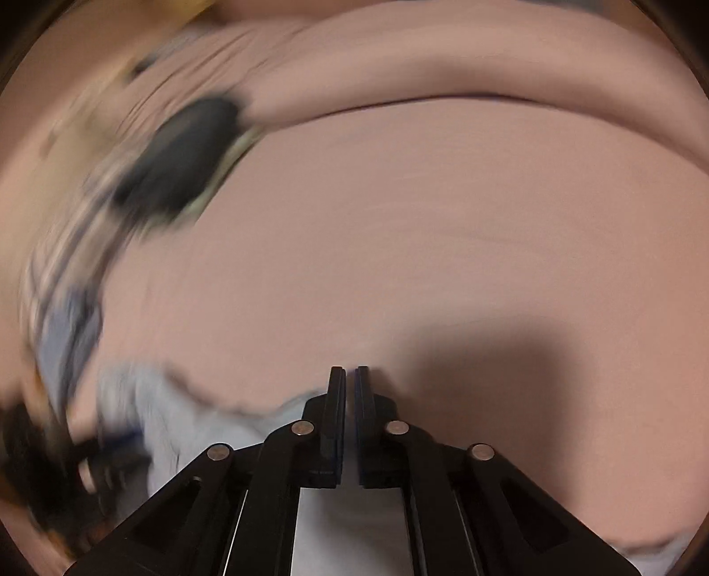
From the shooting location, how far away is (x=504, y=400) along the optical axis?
0.351 feet

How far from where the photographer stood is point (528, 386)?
0.346ft

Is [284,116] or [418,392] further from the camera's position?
[284,116]

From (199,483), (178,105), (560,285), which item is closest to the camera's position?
(199,483)

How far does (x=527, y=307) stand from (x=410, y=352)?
0.068m

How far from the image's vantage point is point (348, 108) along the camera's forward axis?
0.982 feet

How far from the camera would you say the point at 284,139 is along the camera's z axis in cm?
33.9

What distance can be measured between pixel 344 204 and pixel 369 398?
162 millimetres

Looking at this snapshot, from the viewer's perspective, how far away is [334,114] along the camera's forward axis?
316 millimetres

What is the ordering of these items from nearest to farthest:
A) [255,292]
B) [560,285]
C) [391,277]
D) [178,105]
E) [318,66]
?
[560,285] → [391,277] → [255,292] → [318,66] → [178,105]

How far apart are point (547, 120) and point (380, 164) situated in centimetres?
18.0

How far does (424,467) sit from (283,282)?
0.163 m

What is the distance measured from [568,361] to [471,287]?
0.068 metres

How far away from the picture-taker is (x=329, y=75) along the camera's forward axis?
274 mm

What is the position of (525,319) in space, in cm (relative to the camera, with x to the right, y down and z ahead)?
(8.9, 1.5, 12.2)

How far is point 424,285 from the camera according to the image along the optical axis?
155mm

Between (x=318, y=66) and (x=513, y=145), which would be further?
(x=318, y=66)

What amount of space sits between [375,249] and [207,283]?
16.7 centimetres

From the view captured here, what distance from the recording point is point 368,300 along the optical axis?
0.164 meters

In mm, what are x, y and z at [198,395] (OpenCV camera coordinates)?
(-118, 79, 173)

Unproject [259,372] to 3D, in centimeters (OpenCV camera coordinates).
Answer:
(-6.1, 5.4, 16.5)

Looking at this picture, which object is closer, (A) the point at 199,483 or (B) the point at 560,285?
(A) the point at 199,483

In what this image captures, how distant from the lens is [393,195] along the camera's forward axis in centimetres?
20.3
